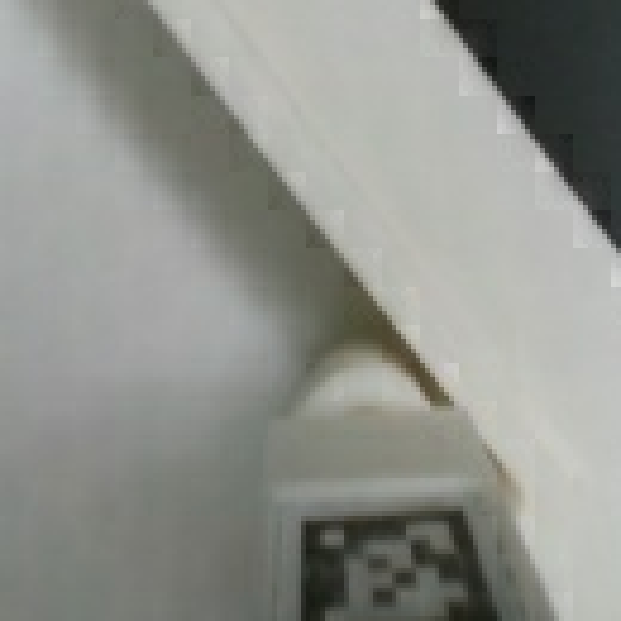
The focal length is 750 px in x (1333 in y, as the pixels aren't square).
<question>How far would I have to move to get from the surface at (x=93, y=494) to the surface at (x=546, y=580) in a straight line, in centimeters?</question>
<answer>Approx. 8.7 cm.</answer>
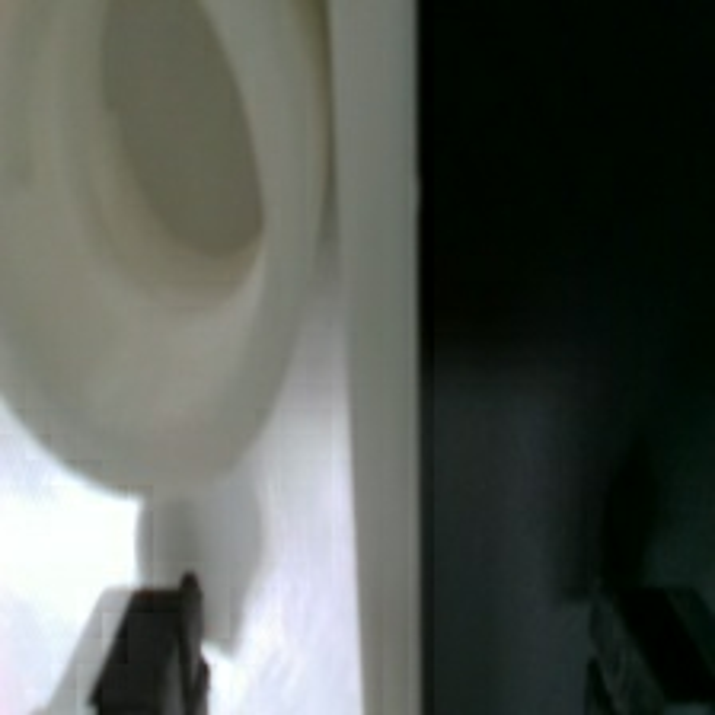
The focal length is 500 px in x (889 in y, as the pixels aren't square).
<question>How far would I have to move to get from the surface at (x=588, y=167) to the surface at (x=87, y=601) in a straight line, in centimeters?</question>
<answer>Approx. 9.5 cm.</answer>
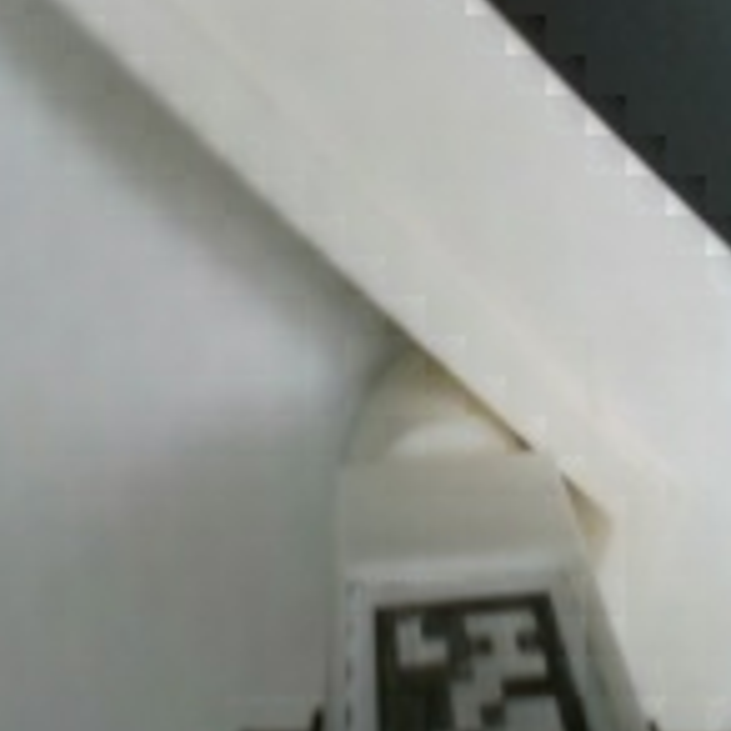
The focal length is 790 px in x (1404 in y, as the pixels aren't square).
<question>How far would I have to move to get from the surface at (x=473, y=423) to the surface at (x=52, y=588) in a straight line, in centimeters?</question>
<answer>Approx. 7.9 cm.</answer>
